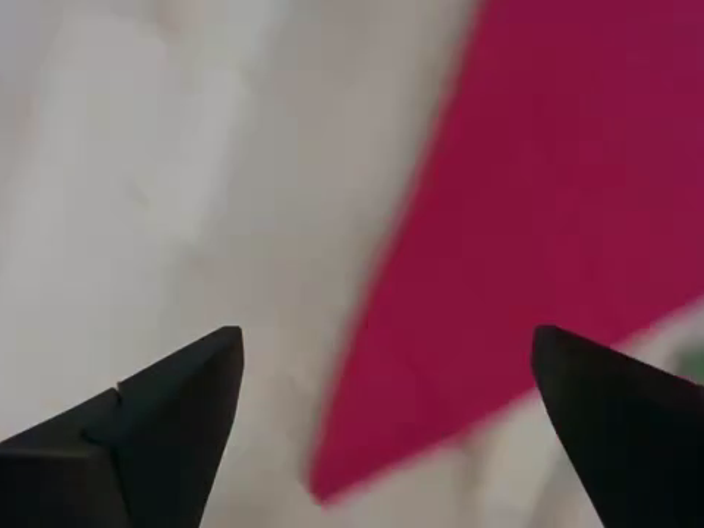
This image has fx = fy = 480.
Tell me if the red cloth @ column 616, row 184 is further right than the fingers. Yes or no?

Yes

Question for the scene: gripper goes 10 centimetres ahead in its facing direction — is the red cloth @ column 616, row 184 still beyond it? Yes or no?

Yes

